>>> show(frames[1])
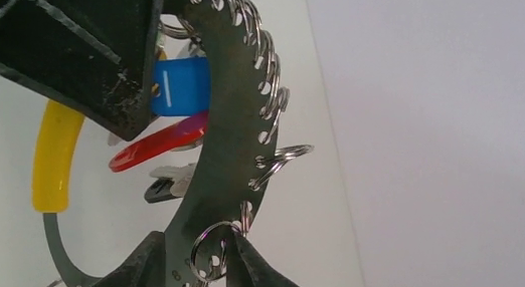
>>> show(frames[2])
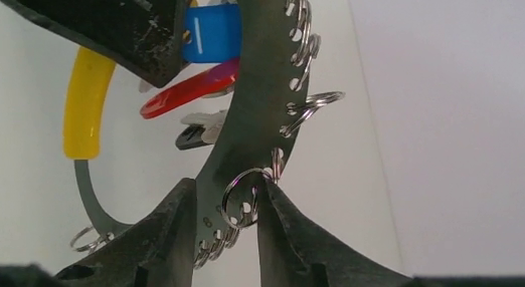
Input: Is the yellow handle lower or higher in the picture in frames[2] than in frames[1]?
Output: Higher
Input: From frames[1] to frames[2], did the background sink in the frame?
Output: No
